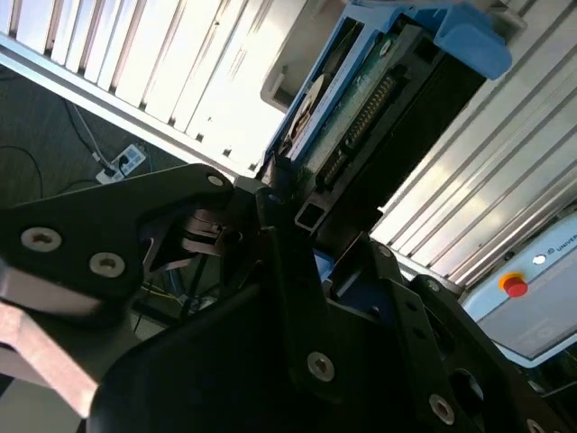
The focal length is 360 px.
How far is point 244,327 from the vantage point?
0.248ft

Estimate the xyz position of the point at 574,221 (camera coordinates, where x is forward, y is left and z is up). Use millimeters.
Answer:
(474, -386, -10)

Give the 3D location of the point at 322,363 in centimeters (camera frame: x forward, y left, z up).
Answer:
(6.9, -0.7, -2.9)

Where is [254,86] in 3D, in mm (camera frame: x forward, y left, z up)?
(434, 40, 155)

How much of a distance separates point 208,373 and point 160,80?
1.447 ft

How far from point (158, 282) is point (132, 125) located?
4.414ft

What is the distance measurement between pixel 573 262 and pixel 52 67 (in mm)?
744

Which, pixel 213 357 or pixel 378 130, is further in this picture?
pixel 378 130

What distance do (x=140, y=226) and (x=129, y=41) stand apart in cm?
41.4

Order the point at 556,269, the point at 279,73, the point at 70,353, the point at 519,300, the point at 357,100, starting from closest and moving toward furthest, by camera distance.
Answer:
the point at 70,353
the point at 357,100
the point at 279,73
the point at 556,269
the point at 519,300

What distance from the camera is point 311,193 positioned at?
11.9 cm

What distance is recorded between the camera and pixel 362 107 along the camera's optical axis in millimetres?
110

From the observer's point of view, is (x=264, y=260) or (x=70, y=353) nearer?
(x=70, y=353)

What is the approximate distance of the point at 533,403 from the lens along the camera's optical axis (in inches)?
3.48

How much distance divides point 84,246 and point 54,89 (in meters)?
0.477

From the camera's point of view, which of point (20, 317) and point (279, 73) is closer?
point (20, 317)

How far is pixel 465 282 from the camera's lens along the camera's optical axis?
58.0 centimetres

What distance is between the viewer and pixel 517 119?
44.1 centimetres

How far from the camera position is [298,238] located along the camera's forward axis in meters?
0.104

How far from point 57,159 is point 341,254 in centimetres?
160.8

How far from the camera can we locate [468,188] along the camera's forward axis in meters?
0.493

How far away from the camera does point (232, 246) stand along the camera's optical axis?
11.7 centimetres

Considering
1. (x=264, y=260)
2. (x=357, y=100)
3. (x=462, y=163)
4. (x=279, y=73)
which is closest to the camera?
(x=264, y=260)
